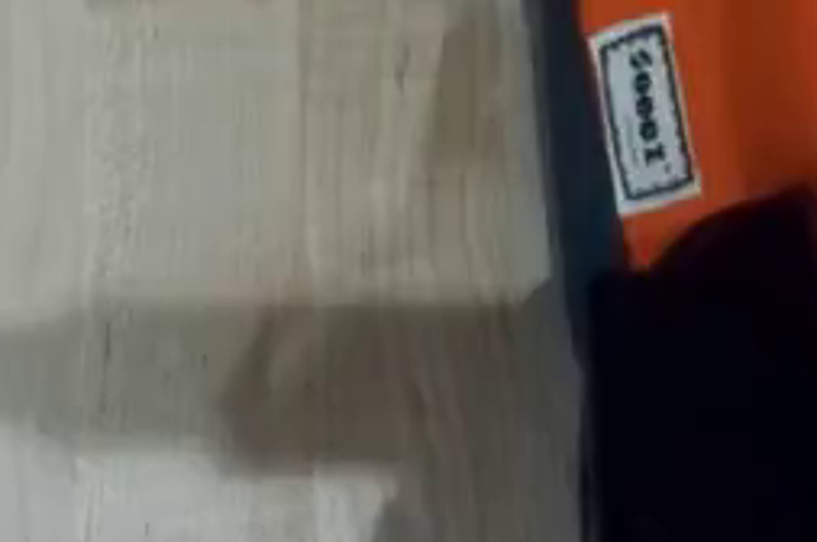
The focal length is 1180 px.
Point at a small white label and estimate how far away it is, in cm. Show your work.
Position in the image: (631, 50)
Edges: (626, 24), (661, 207)
Span in the image = sqrt((661 - 626)**2 + (207 - 24)**2) = 186 px
Physical span ~ 3.6 cm
Depth = focal length * physical span / span in the image = 1180 * 3.6 / 186 = 22.8 cm
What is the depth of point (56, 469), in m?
0.24
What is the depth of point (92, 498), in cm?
23.8
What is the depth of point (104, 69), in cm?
26.0
